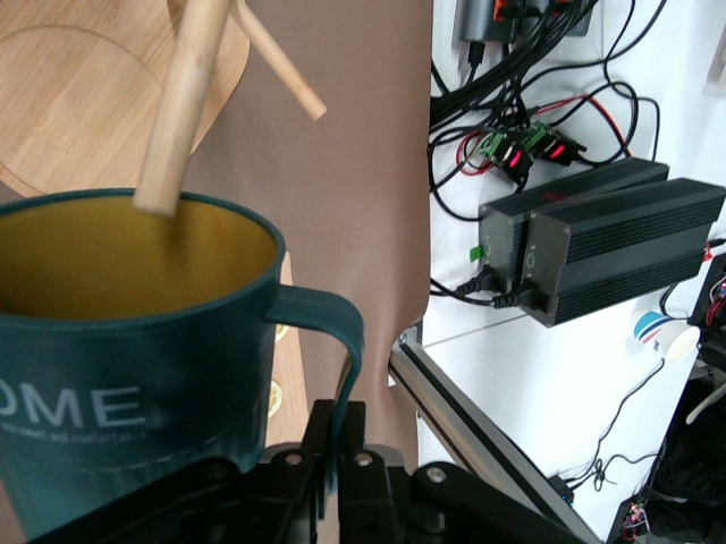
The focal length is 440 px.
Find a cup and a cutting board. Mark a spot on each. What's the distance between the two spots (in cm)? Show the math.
Cup: pixel (672, 337), depth ~ 68.5 cm
Cutting board: pixel (84, 62), depth ~ 29.4 cm
Difference across the image ~ 71.3 cm
Depth difference = 68.5 - 29.4 = 39.1 cm
Total distance = sqrt(difference across the image**2 + depth difference**2) = sqrt(71.3**2 + 39.1**2) = 81.3 cm
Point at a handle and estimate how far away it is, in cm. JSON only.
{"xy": [187, 50], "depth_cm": 14.7}
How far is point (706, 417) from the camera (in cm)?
133.5
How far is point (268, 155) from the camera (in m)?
0.380
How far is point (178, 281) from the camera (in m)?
0.169
